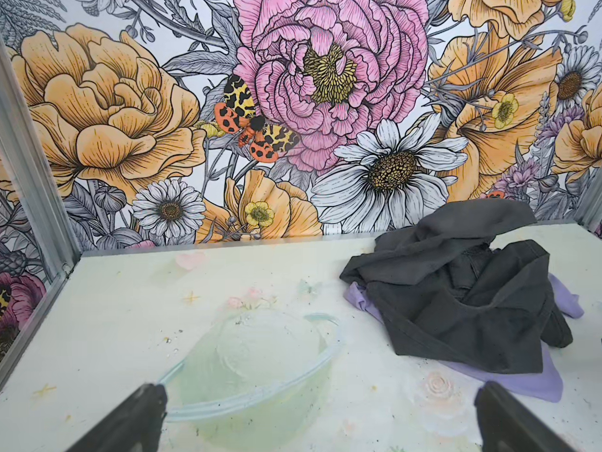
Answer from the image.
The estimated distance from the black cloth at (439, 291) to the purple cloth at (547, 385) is 18 centimeters.
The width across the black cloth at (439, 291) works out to 26 centimeters.
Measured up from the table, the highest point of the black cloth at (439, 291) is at 15 centimeters.
